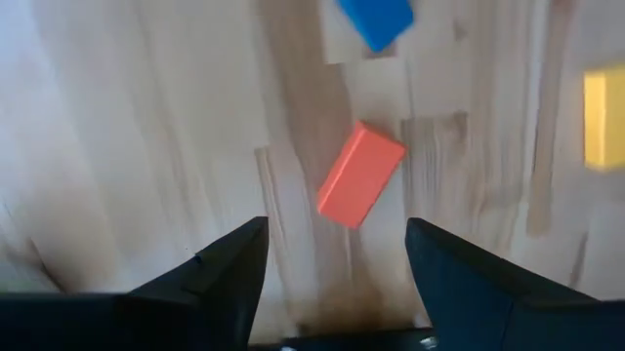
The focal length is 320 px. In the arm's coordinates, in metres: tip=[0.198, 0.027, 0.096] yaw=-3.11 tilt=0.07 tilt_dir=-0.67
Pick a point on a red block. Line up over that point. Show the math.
Red block: pixel (360, 175)
Where the gripper would land: (339, 166)
Offset right in the image ≈ 0.013 m
Offset up in the image ≈ -0.005 m
Image right, in the arm's axes = (cos(yaw), sin(yaw)) = (cos(-3.11), sin(-3.11)) = (-1.000, -0.032)
Image up, in the arm's axes = (-sin(yaw), cos(yaw)) = (0.032, -1.000)
Move = offset right · image right + offset up · image up = 0.013 · (-1.000, -0.032) + (-0.005) · (0.032, -1.000) = (-0.013, 0.005) m
Target = tip + move = (0.198, 0.027) + (-0.013, 0.005) = (0.185, 0.032) m
Distance to move = √((-0.013)² + 0.005²) = 0.014 m
Lined up before moving (within 0.02 m)? 0.014 < 0.02, so yes
